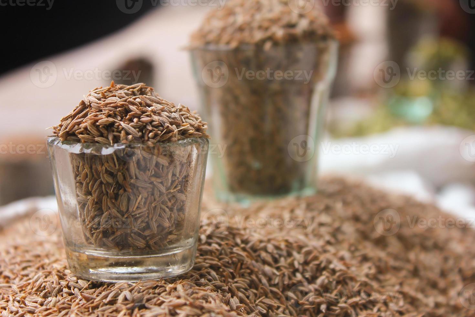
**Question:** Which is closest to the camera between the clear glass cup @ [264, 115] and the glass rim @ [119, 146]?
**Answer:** the glass rim

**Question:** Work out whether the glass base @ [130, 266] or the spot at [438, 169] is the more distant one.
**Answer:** the spot at [438, 169]

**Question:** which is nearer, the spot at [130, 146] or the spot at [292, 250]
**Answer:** the spot at [130, 146]

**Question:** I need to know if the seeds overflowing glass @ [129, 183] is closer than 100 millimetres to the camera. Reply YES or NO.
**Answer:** NO

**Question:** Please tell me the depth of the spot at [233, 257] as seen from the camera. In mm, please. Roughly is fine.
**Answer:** 215 millimetres

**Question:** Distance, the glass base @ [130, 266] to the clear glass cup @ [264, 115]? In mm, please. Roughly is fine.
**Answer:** 104 millimetres

